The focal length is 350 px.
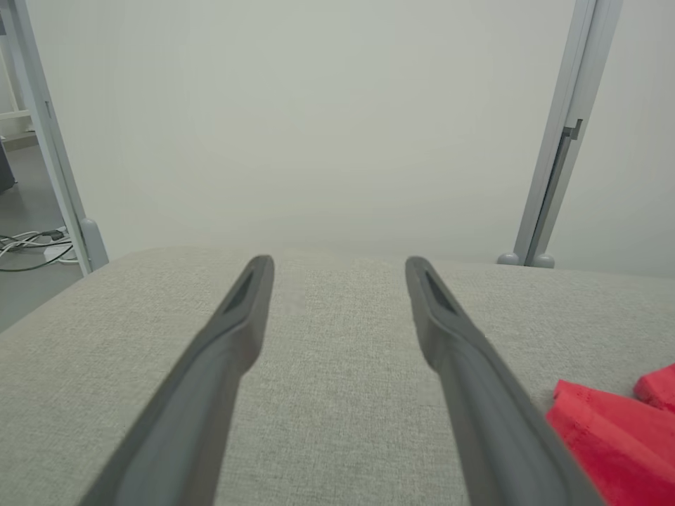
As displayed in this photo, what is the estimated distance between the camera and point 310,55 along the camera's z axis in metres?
0.58

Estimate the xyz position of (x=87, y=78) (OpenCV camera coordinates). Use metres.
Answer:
(-0.498, -0.349, 0.676)

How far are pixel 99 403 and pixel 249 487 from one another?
127 mm

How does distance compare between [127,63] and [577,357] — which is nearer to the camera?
[577,357]

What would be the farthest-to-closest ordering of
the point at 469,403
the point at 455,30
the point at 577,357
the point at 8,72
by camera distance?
the point at 8,72 → the point at 455,30 → the point at 577,357 → the point at 469,403

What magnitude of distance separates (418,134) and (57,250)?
1.27 metres

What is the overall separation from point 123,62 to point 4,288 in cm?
85.1

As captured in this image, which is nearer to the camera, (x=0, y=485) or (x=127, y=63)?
(x=0, y=485)

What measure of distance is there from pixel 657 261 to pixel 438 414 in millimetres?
713

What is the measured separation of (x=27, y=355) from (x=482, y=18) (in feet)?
2.30

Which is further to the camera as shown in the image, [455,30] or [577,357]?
[455,30]

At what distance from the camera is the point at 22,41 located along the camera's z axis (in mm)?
670

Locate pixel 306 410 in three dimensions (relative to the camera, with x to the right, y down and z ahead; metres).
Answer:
(-0.020, 0.101, 0.226)

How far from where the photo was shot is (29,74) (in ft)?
2.31

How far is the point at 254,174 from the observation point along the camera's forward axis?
70.9cm

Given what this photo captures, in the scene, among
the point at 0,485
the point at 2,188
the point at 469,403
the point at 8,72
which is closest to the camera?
the point at 469,403

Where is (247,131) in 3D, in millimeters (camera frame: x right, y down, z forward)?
(-173, -238, 669)

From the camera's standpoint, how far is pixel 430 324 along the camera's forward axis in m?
0.08

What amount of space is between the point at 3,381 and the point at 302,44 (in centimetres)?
58.9

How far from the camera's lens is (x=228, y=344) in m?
0.07

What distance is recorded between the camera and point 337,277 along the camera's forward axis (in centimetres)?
37.3

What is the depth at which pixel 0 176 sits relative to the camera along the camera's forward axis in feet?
4.89

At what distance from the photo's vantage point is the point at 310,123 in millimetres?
640
